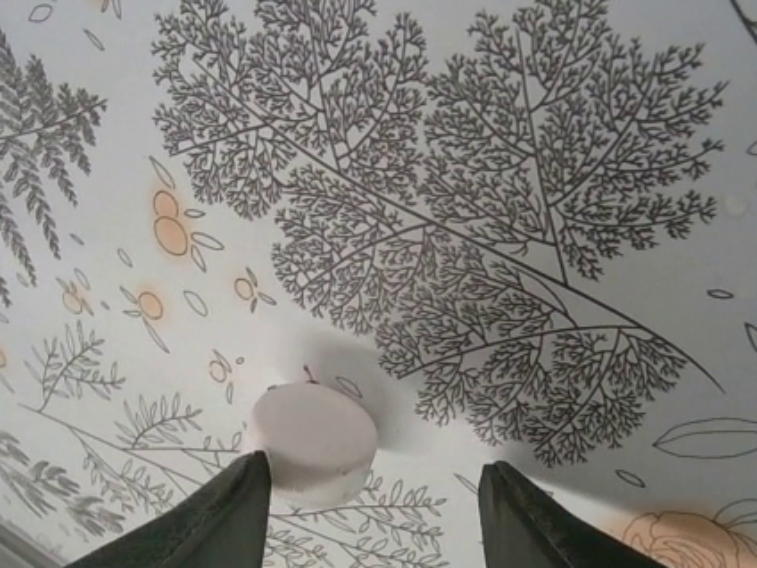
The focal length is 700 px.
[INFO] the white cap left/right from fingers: left by 1.3 cm
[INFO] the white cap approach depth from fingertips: 1.1 cm
